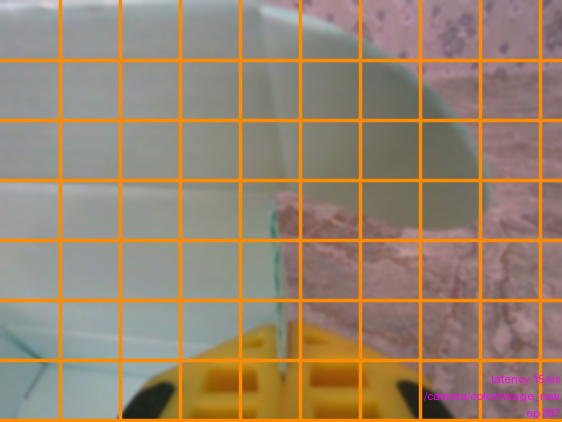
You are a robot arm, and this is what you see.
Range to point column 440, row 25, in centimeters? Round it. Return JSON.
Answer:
{"value_cm": 40}
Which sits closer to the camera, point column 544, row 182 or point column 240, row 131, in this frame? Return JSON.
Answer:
{"value": "point column 240, row 131"}
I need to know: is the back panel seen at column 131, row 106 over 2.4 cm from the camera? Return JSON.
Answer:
{"value": true}
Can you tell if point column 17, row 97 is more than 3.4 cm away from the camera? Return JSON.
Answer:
{"value": true}
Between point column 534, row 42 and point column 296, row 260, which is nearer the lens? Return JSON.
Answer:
{"value": "point column 296, row 260"}
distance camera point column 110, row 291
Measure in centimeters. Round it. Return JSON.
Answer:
{"value_cm": 12}
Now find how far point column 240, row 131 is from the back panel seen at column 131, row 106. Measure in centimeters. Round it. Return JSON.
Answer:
{"value_cm": 2}
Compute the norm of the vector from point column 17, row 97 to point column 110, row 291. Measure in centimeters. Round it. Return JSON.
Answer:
{"value_cm": 8}
